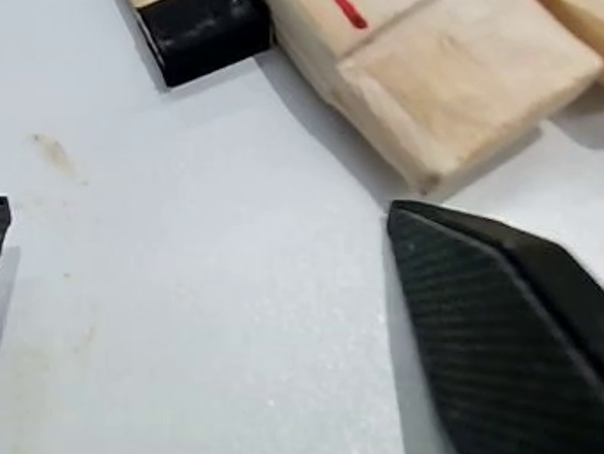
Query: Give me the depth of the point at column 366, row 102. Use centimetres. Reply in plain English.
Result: The camera sees the point at column 366, row 102 at a depth of 10.1cm.
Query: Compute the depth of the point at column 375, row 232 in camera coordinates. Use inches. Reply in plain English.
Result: Along the camera's viewing axis, the point at column 375, row 232 is 4.2in out.
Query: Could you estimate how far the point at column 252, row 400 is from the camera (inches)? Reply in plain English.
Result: From the viewpoint of this photo, the point at column 252, row 400 is 3.6in away.
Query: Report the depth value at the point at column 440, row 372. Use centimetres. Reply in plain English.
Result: The camera is separated from the point at column 440, row 372 by 8.7cm.
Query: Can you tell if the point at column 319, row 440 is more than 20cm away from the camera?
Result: no
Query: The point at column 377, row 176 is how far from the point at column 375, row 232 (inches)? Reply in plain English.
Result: The vector from the point at column 375, row 232 to the point at column 377, row 176 has a length of 0.5in.
